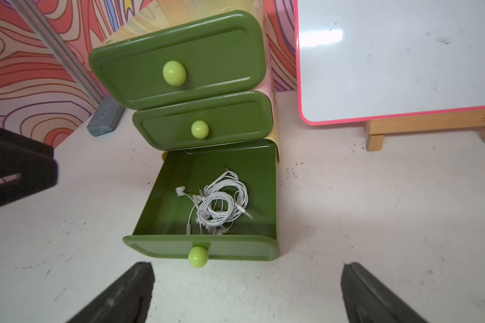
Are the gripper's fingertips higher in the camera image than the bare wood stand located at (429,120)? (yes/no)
No.

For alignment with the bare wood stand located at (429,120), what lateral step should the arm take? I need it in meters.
right 0.259

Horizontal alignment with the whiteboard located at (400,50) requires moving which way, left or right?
right

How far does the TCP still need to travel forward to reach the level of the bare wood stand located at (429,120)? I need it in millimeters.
221

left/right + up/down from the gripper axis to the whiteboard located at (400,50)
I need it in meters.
right 0.204, up 0.095

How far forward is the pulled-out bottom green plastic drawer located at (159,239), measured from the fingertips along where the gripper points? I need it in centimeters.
11.7

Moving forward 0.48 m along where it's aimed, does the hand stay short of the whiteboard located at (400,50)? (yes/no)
No.

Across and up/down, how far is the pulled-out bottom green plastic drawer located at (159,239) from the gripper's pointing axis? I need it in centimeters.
left 11.5, down 10.2

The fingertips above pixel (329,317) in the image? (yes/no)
Yes.

